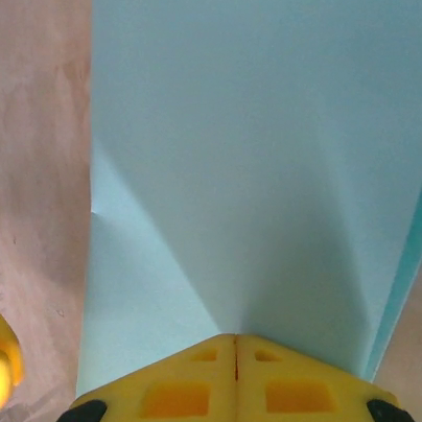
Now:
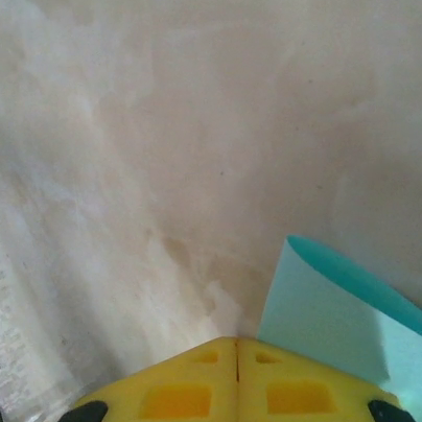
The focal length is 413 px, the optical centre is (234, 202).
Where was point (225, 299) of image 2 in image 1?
[93, 88]
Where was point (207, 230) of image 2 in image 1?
[83, 38]
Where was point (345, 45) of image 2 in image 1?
out of view
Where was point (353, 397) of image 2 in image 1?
on the gripper
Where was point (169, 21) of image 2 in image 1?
out of view
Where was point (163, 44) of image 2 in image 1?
out of view
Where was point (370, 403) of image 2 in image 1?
on the gripper
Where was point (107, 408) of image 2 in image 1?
on the gripper
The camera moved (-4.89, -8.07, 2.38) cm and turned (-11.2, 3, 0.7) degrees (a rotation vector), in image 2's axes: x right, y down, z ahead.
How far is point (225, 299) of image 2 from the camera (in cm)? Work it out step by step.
Same point in image 1: (93, 88)
Lens distortion: small
With the camera's turn undone = (93, 88) rotated by (11.2, -3, -0.7) degrees = (54, -7)
Shift in y = -7 - 299 = -306 px
Pixels from centre = -7 - 202 = -209 px
Depth = (focal length * move down - pixels from centre * move ahead) / shift = (413 * (-8.07) - (-209) * 2.38) / (-306) = (-3332.91 - (-497.42)) / (-306) = -2835.49 / (-306) = 9.3 cm
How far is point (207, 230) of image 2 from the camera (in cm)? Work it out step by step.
Same point in image 1: (83, 38)
Lens distortion: small
With the camera's turn undone = (83, 38) rotated by (11.2, -3, -0.7) degrees = (37, -68)
Shift in y = -68 - 230 = -298 px
Pixels from centre = -68 - 202 = -270 px
Depth = (focal length * move down - pixels from centre * move ahead) / shift = (413 * (-8.07) - (-270) * 2.38) / (-298) = (-3332.91 - (-642.6)) / (-298) = -2690.31 / (-298) = 9.0 cm
